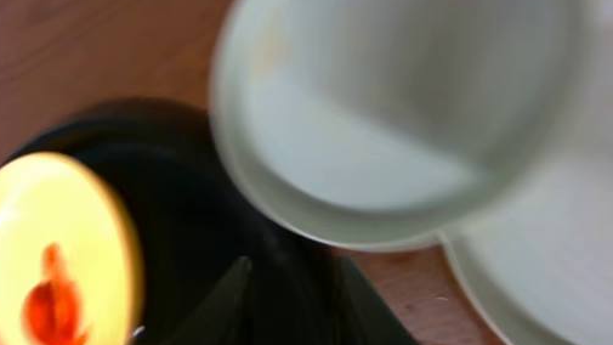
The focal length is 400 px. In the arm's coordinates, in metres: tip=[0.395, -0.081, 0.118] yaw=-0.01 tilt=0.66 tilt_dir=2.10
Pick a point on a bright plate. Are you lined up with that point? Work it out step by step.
Bright plate: pixel (568, 267)
Spot straight below the gripper: (375, 240)
Error right in the image ~ 0.087 m
Error up in the image ~ -0.009 m
Image right, in the arm's axes = (cos(yaw), sin(yaw)) = (cos(-0.01), sin(-0.01)) = (1.000, -0.010)
Image up, in the arm's axes = (-sin(yaw), cos(yaw)) = (0.010, 1.000)
Move = error right * image right + error up * image up = 0.087 * (1.000, -0.010) + (-0.009) * (0.010, 1.000) = (0.087, -0.010) m
New position = tip + move = (0.395, -0.081) + (0.087, -0.010) = (0.482, -0.091) m
Distance to move = sqrt(0.087**2 + (-0.010)**2) = 0.088 m
Lined up (within 0.02 m)? 0.088 >= 0.02, so no
